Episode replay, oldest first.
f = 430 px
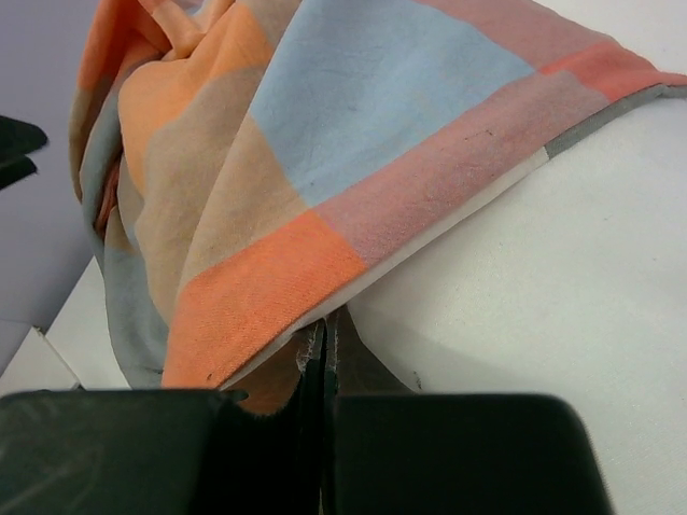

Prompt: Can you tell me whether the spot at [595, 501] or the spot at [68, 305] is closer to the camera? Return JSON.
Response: {"value": "spot at [595, 501]"}

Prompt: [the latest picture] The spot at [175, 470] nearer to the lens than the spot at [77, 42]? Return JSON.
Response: {"value": true}

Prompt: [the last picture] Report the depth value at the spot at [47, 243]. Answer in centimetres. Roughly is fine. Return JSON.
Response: {"value_cm": 62}

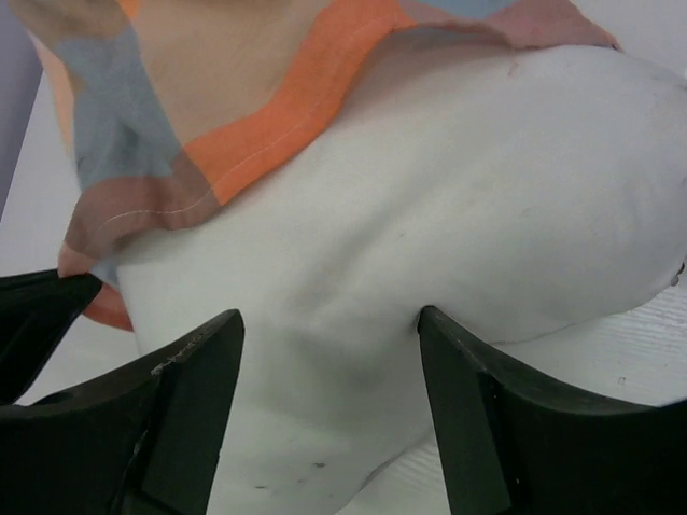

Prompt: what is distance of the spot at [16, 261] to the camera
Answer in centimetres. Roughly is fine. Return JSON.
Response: {"value_cm": 57}

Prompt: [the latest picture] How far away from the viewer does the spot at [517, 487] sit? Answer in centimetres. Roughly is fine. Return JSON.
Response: {"value_cm": 6}

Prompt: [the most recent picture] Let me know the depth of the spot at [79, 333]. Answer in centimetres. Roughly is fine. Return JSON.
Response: {"value_cm": 45}

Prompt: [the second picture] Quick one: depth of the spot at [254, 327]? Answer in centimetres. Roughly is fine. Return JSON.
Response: {"value_cm": 17}

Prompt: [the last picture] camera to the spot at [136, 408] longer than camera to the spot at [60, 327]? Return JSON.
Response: {"value": false}

